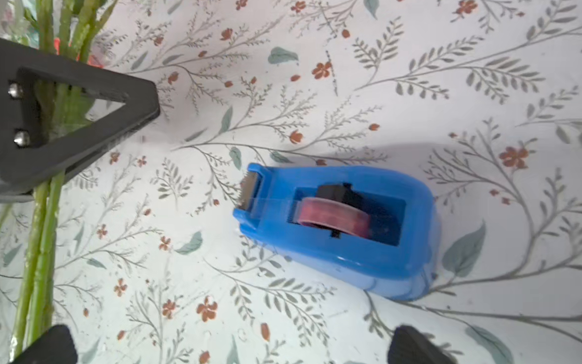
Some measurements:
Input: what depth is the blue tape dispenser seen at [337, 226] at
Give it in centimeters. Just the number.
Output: 18.0
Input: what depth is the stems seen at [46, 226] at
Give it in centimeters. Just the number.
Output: 13.8
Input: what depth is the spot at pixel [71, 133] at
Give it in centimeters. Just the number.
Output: 13.8
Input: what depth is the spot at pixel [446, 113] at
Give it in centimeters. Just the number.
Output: 24.1
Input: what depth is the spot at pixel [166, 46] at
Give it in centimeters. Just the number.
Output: 37.5
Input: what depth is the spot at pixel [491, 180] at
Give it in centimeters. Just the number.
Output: 21.9
